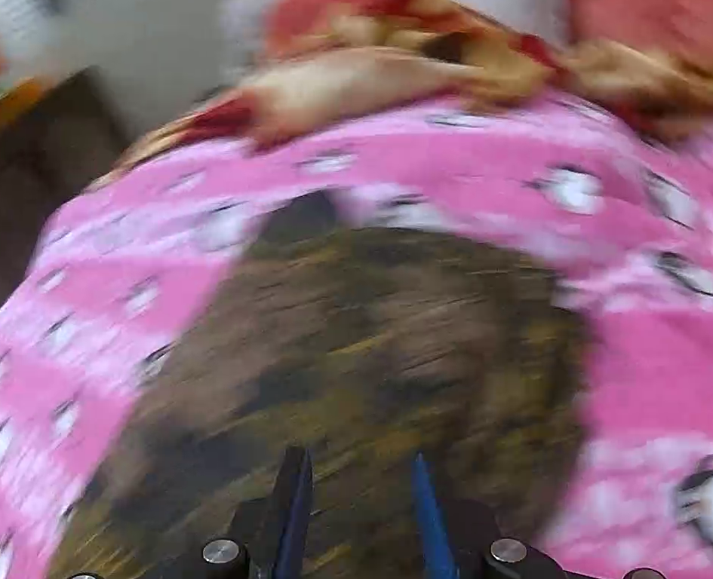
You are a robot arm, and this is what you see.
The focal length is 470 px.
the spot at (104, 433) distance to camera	30.2 cm.
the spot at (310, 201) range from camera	33.9 cm.
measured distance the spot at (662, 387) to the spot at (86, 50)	210.0 cm.
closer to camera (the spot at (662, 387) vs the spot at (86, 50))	The spot at (662, 387).
